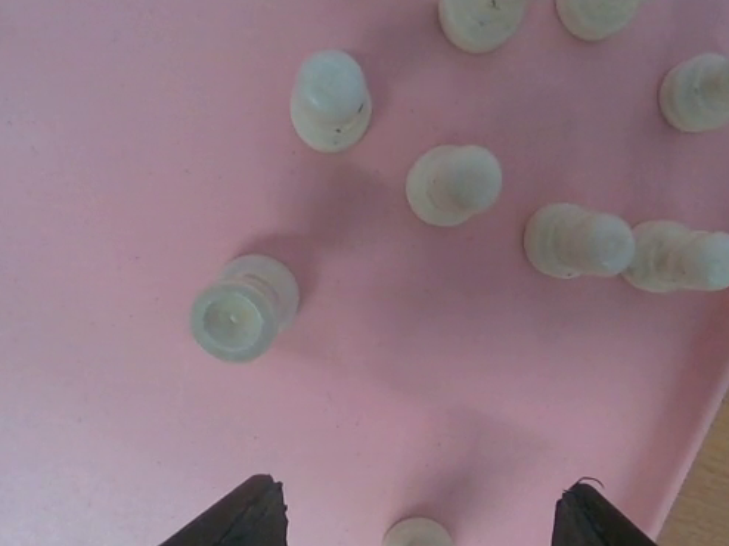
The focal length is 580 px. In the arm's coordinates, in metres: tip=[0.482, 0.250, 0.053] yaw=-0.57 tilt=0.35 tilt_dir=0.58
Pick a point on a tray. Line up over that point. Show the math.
Tray: pixel (95, 148)
Where the gripper would land: (404, 439)
Error right in the image: about -0.060 m
Error up in the image: about 0.062 m
Image right, in the arm's axes = (cos(yaw), sin(yaw)) = (cos(-0.57), sin(-0.57)) = (0.842, -0.540)
Image up, in the arm's axes = (-sin(yaw), cos(yaw)) = (0.540, 0.842)
Move = error right * image right + error up * image up = -0.060 * (0.842, -0.540) + 0.062 * (0.540, 0.842) = (-0.017, 0.085) m
Goal = tip + move = (0.482, 0.250) + (-0.017, 0.085) = (0.465, 0.335) m
Length of the move = sqrt((-0.017)^2 + 0.085^2) = 0.087 m
Lined up to begin with (within 0.02 m)? 0.087 >= 0.02, so no
